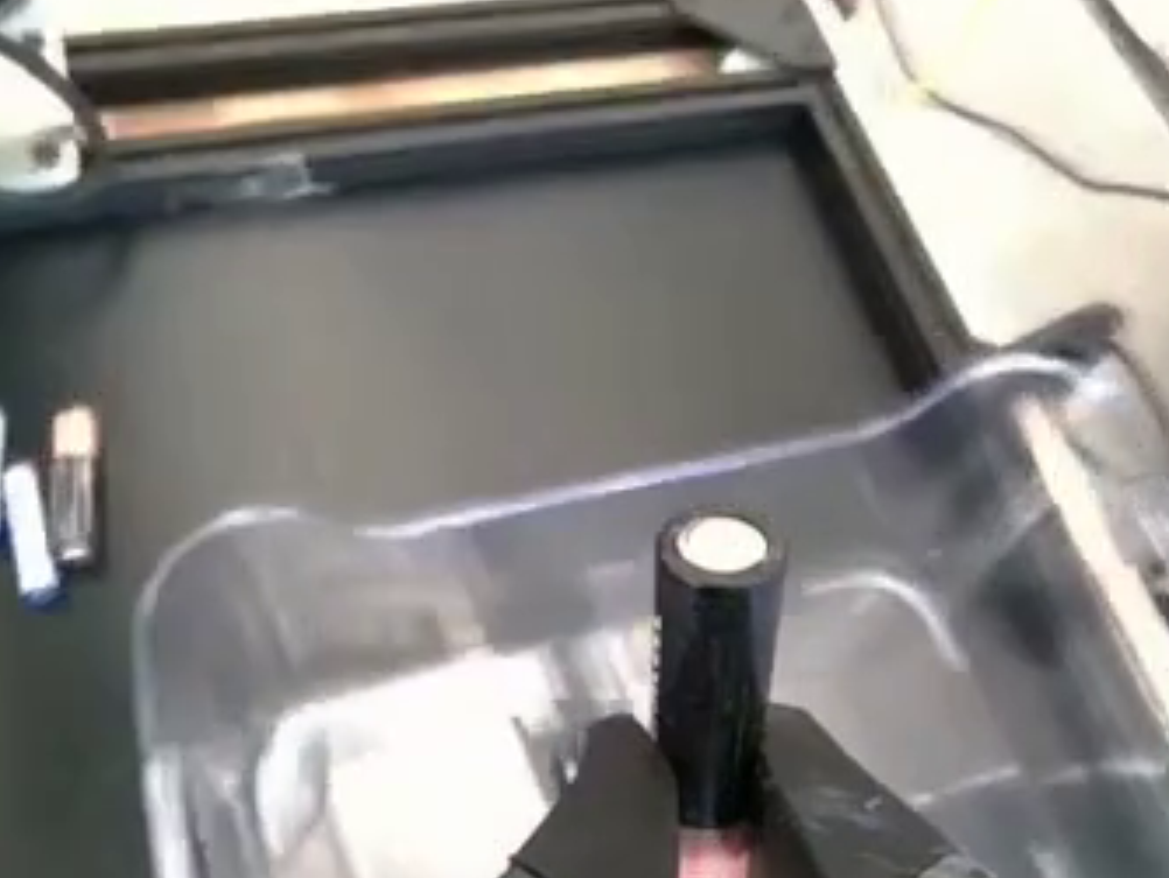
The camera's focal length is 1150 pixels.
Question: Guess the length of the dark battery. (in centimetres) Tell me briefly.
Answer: Roughly 2.5 cm.

